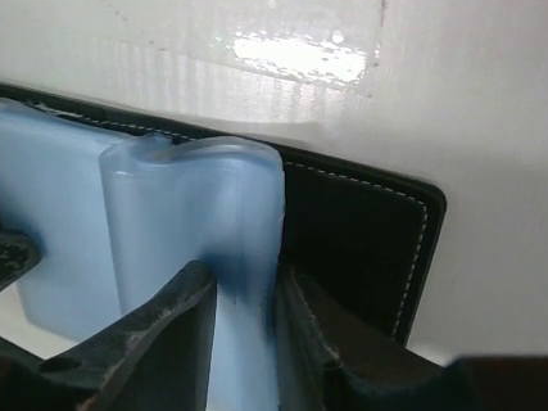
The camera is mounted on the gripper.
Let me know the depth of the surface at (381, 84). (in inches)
approx. 4.6 in
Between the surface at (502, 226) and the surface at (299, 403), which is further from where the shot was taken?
the surface at (502, 226)
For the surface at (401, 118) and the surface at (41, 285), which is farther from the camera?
the surface at (41, 285)
